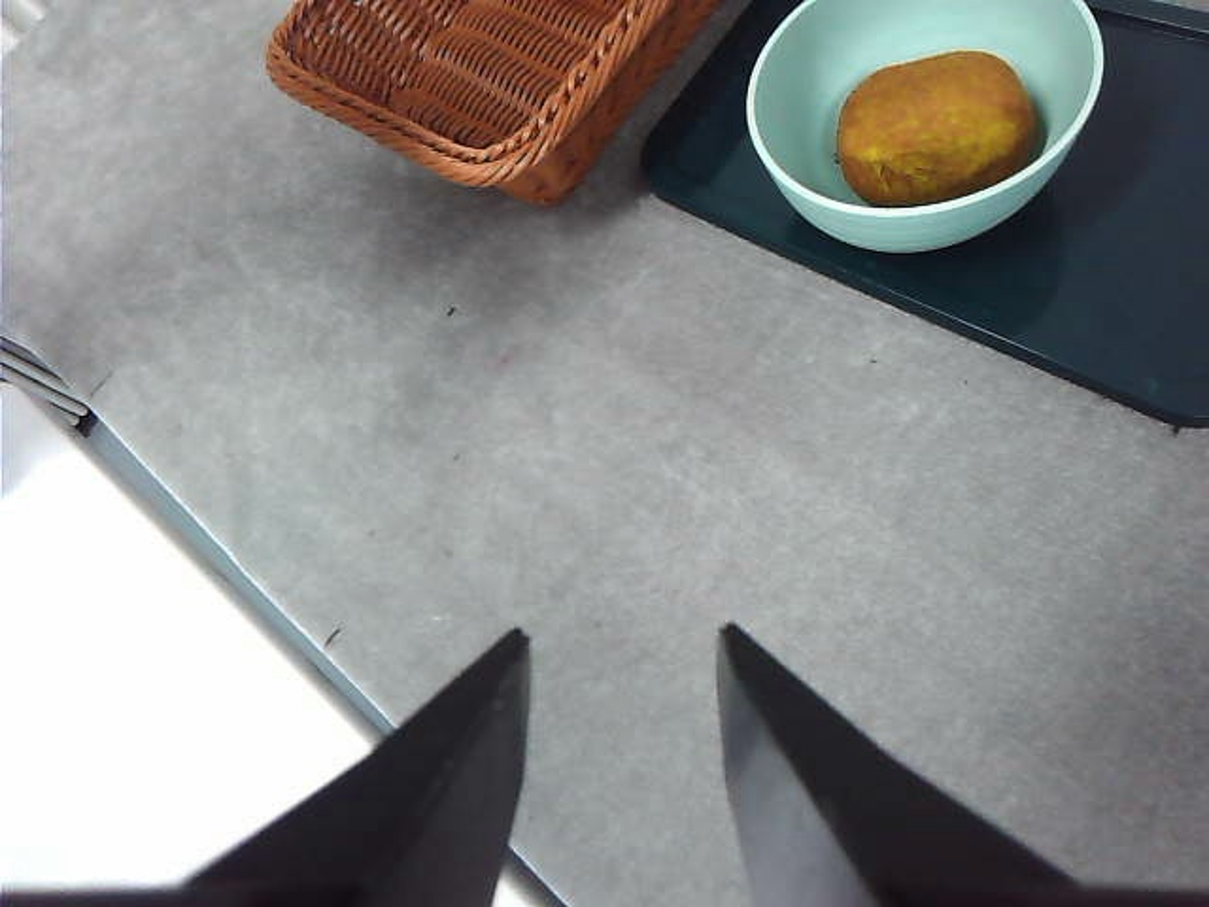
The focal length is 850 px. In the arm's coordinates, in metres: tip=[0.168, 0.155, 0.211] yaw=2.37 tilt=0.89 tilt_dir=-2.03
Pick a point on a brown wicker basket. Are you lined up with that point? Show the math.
Brown wicker basket: pixel (482, 76)
Spot straight below the gripper: (818, 784)
Offset right in the image ≈ -0.137 m
Offset up in the image ≈ 0.349 m
Image right, in the arm's axes = (cos(yaw), sin(yaw)) = (cos(2.37), sin(2.37)) = (-0.717, 0.697)
Image up, in the arm's axes = (-sin(yaw), cos(yaw)) = (-0.697, -0.717)
Move = offset right × image right + offset up × image up = -0.137 × (-0.717, 0.697) + 0.349 × (-0.697, -0.717) = (-0.145, -0.346) m
New position = tip + move = (0.168, 0.155) + (-0.145, -0.346) = (0.023, -0.191) m
Length of the move = √((-0.145)² + (-0.346)²) = 0.375 m
Lined up (within 0.02 m)? 0.375 ≥ 0.02, so no
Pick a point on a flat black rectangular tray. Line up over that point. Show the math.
Flat black rectangular tray: pixel (1115, 284)
Spot straight below the gripper: (818, 784)
Offset right in the image ≈ 0.123 m
Offset up in the image ≈ 0.167 m
Image right, in the arm's axes = (cos(yaw), sin(yaw)) = (cos(2.37), sin(2.37)) = (-0.717, 0.697)
Image up, in the arm's axes = (-sin(yaw), cos(yaw)) = (-0.697, -0.717)
Move = offset right × image right + offset up × image up = 0.123 × (-0.717, 0.697) + 0.167 × (-0.697, -0.717) = (-0.205, -0.034) m
New position = tip + move = (0.168, 0.155) + (-0.205, -0.034) = (-0.037, 0.121) m
Length of the move = √((-0.205)² + (-0.034)²) = 0.208 m
Lined up before moving (within 0.02 m)? 0.208 ≥ 0.02, so no
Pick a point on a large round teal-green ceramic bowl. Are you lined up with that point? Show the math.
Large round teal-green ceramic bowl: pixel (801, 118)
Spot straight below the gripper: (818, 784)
Offset right in the image ≈ 0.023 m (as if seen from straight overhead; perspective puts the point's pixel left of the landing spot)
Offset up in the image ≈ 0.252 m
Image right, in the arm's axes = (cos(yaw), sin(yaw)) = (cos(2.37), sin(2.37)) = (-0.717, 0.697)
Image up, in the arm's axes = (-sin(yaw), cos(yaw)) = (-0.697, -0.717)
Move = offset right × image right + offset up × image up = 0.023 × (-0.717, 0.697) + 0.252 × (-0.697, -0.717) = (-0.192, -0.165) m
New position = tip + move = (0.168, 0.155) + (-0.192, -0.165) = (-0.024, -0.010) m
Length of the move = √((-0.192)² + (-0.165)²) = 0.253 m
Lined up (within 0.02 m)? 0.253 ≥ 0.02, so no
